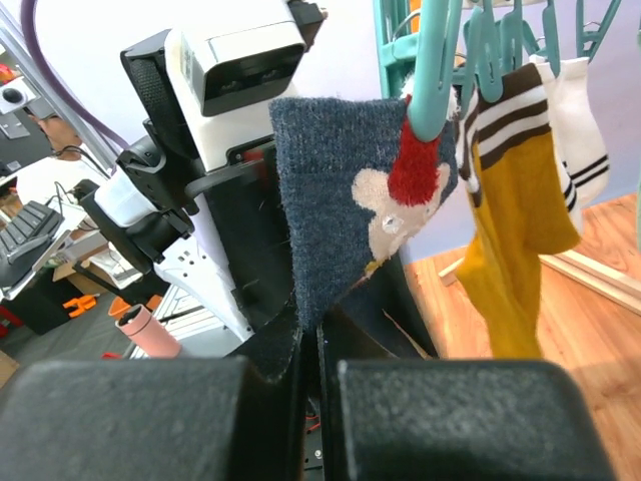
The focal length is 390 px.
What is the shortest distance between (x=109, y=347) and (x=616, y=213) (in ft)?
10.289

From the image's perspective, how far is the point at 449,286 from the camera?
2.151 ft

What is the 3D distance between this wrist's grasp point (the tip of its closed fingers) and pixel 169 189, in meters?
0.181

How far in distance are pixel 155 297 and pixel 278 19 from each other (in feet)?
5.314

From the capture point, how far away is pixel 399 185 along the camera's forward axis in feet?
0.342

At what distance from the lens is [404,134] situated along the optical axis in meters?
0.102

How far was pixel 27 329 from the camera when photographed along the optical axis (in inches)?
158.11

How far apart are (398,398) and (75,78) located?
78.8cm

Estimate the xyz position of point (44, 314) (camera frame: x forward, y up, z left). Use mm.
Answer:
(3660, -720, 2594)

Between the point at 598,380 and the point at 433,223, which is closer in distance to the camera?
the point at 598,380

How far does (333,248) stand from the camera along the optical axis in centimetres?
9.8

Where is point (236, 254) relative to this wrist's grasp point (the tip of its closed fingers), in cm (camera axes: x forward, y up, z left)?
(2.0, 1.4, 3.3)

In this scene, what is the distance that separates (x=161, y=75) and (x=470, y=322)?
1.745 feet

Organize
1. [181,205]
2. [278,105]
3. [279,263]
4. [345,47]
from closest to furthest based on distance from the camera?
[278,105] < [279,263] < [181,205] < [345,47]

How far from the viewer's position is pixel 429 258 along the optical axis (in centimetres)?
73.8

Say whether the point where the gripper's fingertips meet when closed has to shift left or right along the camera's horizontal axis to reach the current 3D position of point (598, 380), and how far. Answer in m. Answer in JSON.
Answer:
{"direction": "right", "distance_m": 0.322}

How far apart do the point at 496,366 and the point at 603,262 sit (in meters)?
0.653

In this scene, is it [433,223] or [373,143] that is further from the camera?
[433,223]

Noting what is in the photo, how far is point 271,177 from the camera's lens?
17.6cm

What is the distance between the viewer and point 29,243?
62.6cm

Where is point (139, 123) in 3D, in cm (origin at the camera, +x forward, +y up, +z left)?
(67.8, 20.2, 31.0)

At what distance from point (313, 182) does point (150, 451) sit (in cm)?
7.0

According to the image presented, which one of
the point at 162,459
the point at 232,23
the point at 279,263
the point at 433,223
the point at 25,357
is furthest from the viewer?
the point at 25,357

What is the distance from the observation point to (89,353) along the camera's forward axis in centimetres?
293.9

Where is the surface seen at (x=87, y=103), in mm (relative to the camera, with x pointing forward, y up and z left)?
(663, 233, 395)

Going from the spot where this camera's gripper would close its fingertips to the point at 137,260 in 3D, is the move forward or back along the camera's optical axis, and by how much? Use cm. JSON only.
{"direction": "forward", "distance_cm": 35.7}

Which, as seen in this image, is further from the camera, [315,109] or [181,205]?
[181,205]
